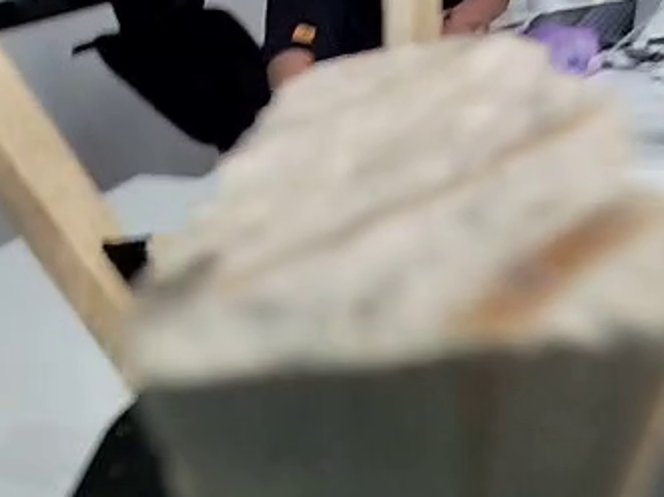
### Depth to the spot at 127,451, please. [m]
0.063 metres

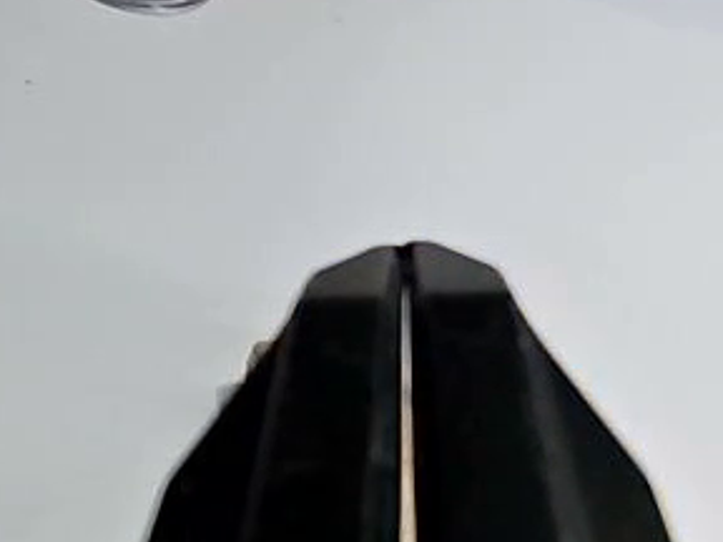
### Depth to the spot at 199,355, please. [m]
0.195 metres

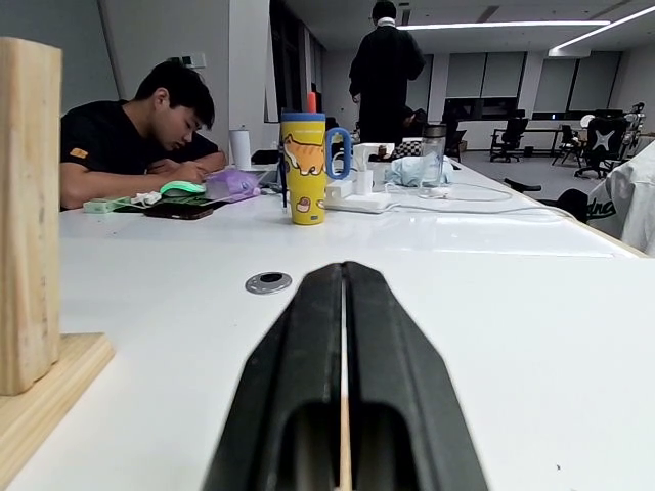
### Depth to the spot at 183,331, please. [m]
0.300 metres

